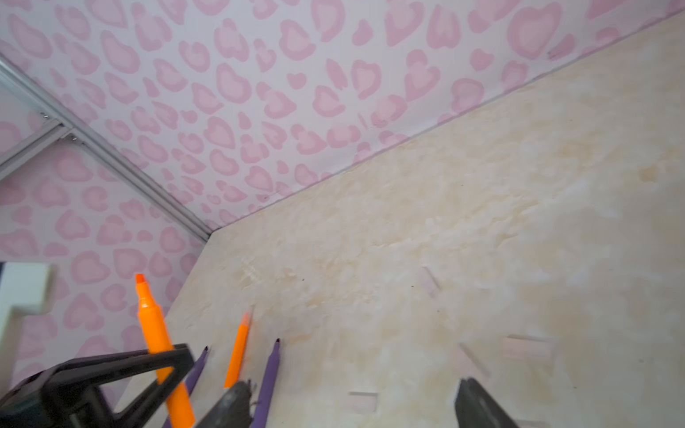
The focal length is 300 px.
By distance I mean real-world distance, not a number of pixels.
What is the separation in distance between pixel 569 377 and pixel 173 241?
2.991 ft

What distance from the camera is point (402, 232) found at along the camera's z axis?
42.4 cm

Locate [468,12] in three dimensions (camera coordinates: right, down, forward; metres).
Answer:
(0.194, -0.289, 0.462)

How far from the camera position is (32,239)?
0.621 m

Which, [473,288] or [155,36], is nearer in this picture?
[473,288]

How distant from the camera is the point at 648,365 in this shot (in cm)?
19.9

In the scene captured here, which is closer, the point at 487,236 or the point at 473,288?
the point at 473,288

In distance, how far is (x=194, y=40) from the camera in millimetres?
567

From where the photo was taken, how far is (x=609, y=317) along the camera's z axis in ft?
0.751

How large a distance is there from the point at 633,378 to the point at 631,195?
16.5cm

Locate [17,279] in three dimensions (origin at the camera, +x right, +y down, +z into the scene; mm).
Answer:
(-199, 38, 187)

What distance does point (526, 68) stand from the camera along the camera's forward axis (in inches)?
19.54

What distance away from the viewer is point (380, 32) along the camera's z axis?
1.642 feet

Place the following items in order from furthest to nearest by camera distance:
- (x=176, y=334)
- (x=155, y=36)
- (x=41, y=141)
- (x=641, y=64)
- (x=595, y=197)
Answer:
1. (x=41, y=141)
2. (x=176, y=334)
3. (x=155, y=36)
4. (x=641, y=64)
5. (x=595, y=197)

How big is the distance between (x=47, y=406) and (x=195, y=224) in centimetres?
77.4

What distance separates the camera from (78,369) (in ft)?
0.647

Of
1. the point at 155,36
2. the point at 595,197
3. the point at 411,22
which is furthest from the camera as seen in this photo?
the point at 155,36

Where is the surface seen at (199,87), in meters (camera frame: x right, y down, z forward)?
(-0.289, -0.239, 0.623)

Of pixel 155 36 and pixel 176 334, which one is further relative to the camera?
pixel 176 334

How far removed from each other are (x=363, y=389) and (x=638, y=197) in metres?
0.323

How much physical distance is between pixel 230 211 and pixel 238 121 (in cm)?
27.8

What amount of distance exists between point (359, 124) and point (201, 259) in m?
0.527

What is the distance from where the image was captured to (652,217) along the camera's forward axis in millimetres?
256
